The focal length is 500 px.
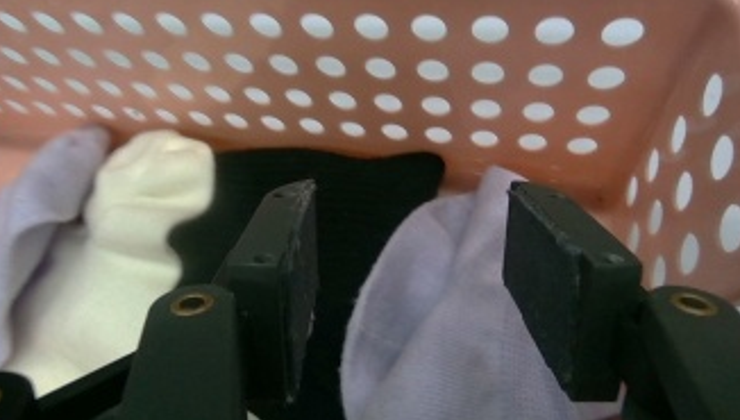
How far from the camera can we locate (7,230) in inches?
5.92

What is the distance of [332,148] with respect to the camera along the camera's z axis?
0.182 meters

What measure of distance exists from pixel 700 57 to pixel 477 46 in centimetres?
4.9

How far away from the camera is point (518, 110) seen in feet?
0.465

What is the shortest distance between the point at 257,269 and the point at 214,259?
9.2 centimetres

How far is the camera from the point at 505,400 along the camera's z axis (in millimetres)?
107

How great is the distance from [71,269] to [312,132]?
96 mm

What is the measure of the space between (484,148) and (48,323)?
0.159 m

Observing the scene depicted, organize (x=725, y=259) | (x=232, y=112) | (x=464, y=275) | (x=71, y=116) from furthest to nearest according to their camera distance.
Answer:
(x=71, y=116) > (x=232, y=112) > (x=464, y=275) > (x=725, y=259)

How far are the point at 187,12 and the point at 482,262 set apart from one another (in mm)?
106

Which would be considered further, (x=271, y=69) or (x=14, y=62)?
(x=14, y=62)

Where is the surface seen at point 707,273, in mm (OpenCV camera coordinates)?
(67, 13, 98)

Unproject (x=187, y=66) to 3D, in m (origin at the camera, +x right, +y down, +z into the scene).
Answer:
(-0.058, -0.046, 0.157)

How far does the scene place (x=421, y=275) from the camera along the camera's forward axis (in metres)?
0.132

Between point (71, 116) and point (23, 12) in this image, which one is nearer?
point (23, 12)

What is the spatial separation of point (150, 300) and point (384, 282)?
0.258 ft

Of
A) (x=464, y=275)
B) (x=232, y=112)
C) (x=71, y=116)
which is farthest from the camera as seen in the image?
(x=71, y=116)

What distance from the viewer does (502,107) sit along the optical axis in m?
0.143

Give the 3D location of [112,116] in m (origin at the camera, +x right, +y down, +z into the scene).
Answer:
(-0.103, -0.037, 0.196)

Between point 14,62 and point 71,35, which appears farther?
point 14,62

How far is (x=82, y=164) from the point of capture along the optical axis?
17.6cm

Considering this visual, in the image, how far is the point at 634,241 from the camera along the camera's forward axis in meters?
0.140

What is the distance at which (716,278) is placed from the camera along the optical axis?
9.5 centimetres
